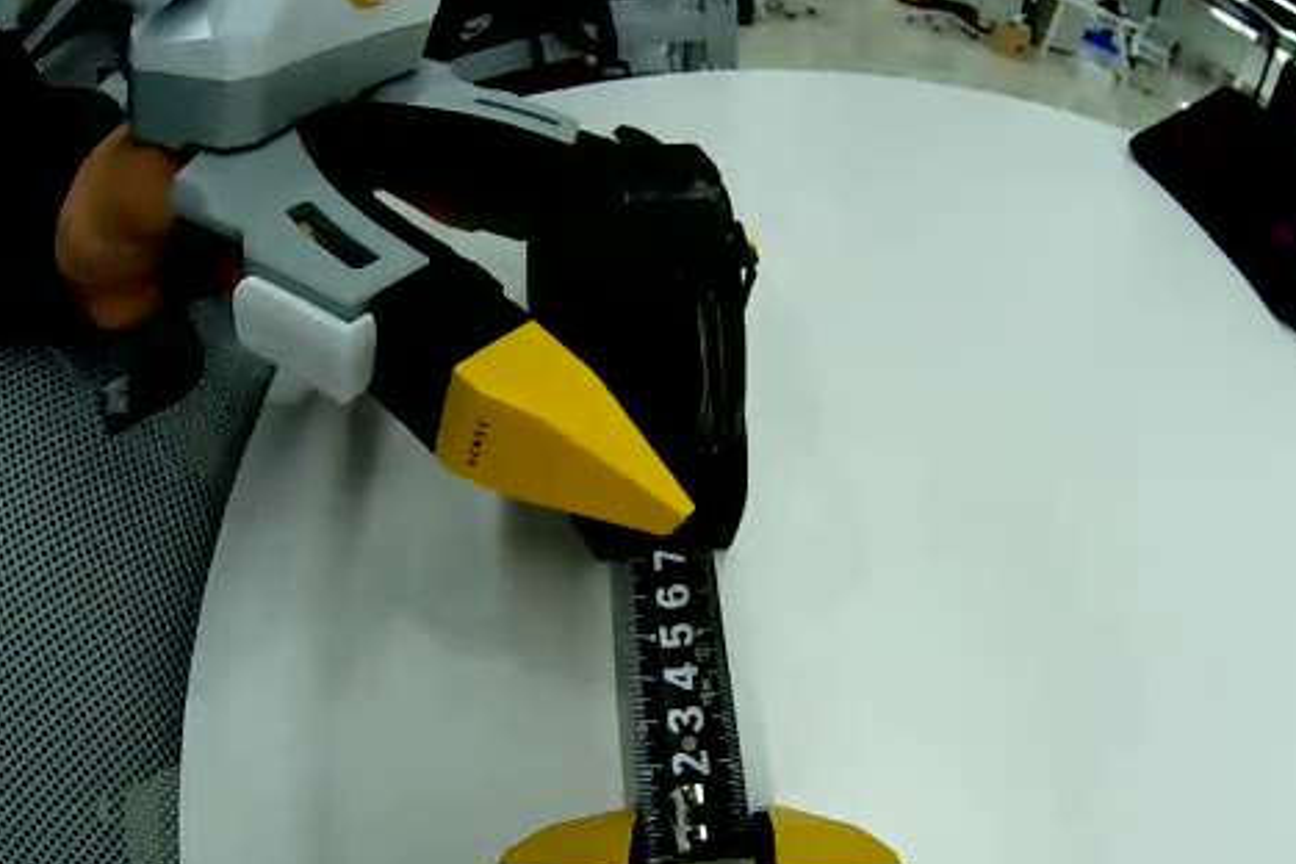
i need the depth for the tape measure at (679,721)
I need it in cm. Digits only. 11.3
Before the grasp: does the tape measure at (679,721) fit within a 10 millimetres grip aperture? no
